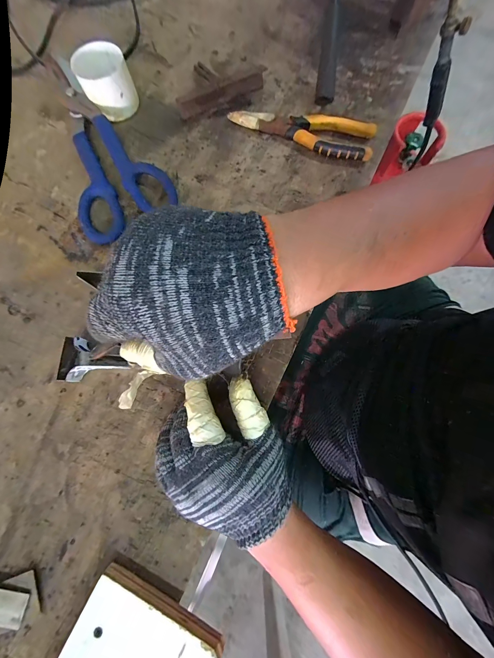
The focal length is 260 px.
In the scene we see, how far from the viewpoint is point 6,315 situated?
0.308 metres

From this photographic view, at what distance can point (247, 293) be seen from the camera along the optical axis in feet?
0.404

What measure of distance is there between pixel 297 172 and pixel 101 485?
16.72 inches

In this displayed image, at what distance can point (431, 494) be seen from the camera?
9.77 inches

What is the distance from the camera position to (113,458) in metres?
0.270

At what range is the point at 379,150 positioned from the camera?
340 mm

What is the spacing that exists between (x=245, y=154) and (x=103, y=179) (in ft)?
0.613

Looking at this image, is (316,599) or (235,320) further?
(316,599)

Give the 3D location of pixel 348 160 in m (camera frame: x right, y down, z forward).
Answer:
(0.131, -0.216, 0.340)

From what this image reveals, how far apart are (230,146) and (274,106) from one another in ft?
0.299

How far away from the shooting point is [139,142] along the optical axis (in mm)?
364

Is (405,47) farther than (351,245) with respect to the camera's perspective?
Yes

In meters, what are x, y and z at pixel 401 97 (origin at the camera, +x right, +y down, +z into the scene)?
(0.216, -0.324, 0.369)

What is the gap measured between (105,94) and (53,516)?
1.620 feet

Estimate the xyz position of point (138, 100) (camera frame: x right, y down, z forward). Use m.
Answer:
(-0.152, -0.319, 0.369)

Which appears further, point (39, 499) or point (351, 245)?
point (39, 499)

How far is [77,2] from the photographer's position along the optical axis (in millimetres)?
429

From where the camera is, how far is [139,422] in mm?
277

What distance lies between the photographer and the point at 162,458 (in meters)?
0.224

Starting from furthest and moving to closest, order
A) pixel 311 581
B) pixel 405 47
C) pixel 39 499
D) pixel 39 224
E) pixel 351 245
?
1. pixel 405 47
2. pixel 39 224
3. pixel 39 499
4. pixel 311 581
5. pixel 351 245

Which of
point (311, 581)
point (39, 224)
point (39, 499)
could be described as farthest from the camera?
point (39, 224)

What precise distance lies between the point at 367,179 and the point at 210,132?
22.0cm

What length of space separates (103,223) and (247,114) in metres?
0.238
